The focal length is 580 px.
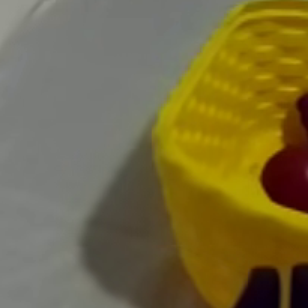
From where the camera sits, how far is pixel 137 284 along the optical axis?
1.152ft

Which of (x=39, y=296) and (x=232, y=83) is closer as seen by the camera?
(x=39, y=296)

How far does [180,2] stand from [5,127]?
278mm

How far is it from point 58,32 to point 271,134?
0.288m

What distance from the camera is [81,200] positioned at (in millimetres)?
412

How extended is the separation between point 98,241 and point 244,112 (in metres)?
0.141

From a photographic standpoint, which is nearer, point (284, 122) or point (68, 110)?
point (284, 122)

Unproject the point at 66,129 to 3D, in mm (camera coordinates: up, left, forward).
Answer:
(20, 72, 479)

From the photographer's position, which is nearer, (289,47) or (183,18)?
(289,47)

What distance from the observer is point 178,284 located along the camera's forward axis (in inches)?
13.76

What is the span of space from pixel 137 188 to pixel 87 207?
3.9 cm

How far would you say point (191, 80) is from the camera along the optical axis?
338mm

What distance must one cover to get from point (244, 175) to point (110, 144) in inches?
4.43

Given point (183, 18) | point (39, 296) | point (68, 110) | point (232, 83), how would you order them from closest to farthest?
1. point (39, 296)
2. point (232, 83)
3. point (68, 110)
4. point (183, 18)

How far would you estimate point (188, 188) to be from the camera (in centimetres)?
27.0

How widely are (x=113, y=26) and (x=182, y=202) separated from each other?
376mm

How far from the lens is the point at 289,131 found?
0.435 m

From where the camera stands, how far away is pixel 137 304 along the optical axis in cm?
34.1

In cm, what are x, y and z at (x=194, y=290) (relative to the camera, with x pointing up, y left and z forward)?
(-8.2, -2.3, 34.4)

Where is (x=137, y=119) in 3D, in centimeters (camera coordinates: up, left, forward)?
(2.8, 1.4, 48.4)

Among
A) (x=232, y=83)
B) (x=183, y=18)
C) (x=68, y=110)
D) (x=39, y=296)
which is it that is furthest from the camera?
(x=183, y=18)

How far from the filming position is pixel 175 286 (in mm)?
348

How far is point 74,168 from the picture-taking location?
441 millimetres
